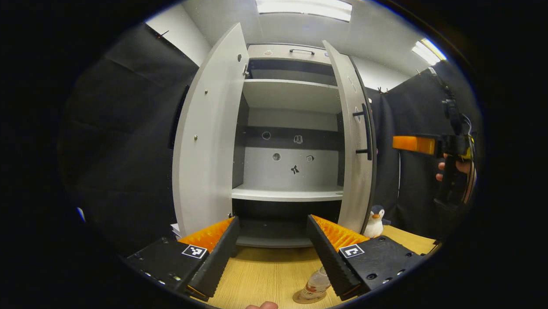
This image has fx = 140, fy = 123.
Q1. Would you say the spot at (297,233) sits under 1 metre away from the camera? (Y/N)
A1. Y

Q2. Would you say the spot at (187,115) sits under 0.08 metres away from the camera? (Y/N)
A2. N

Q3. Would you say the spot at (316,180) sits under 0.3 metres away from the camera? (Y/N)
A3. N

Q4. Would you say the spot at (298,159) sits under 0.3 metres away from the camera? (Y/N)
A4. N

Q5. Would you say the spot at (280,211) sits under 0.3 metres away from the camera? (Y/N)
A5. N

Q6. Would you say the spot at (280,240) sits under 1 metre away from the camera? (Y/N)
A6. Y

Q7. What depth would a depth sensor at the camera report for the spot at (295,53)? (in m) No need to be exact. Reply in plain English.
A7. The spot at (295,53) lies at roughly 0.47 metres from the camera.

